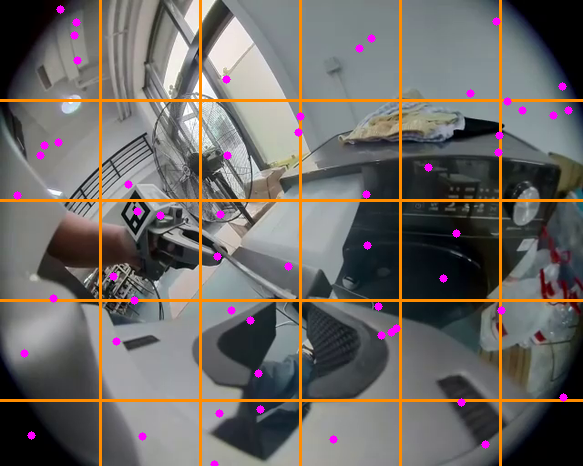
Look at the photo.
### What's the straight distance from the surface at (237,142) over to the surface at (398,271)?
223.7 cm

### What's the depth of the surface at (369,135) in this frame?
23.2 cm

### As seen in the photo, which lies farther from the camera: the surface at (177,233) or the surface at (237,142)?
the surface at (237,142)

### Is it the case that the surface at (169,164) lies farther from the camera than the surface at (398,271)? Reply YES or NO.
YES

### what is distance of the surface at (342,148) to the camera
30.4 cm

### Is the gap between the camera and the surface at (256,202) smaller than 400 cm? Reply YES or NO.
YES

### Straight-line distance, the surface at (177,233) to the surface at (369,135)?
42.0 cm

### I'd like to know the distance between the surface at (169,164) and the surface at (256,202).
376.0 cm

